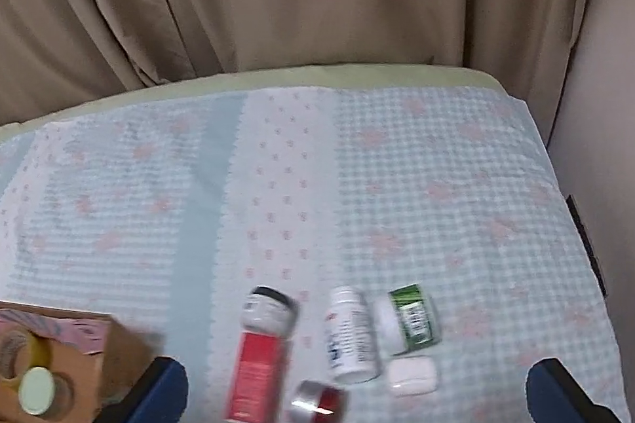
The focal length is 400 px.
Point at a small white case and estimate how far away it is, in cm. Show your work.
Pixel: (411, 376)
Edge pixels: (386, 380), (437, 372)
Span in pixels = √((437 − 386)² + (380 − 372)²) = 52 px
True span ≈ 5.3 cm
Depth = focal length × true span / span in pixels = 400 × 5.3 / 52 = 40.8 cm
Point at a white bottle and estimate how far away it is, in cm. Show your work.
Pixel: (351, 344)
Edge pixels: (343, 287), (357, 383)
Span in pixels = √((357 − 343)² + (383 − 287)²) = 97 px
True span ≈ 10.4 cm
Depth = focal length × true span / span in pixels = 400 × 10.4 / 97 = 42.9 cm
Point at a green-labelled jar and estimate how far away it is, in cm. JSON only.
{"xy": [409, 321], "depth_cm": 38.9}
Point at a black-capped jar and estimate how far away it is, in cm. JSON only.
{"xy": [269, 308], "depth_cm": 41.4}
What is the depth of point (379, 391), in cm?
39.9
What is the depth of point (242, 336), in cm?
44.2
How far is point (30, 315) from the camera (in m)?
0.371
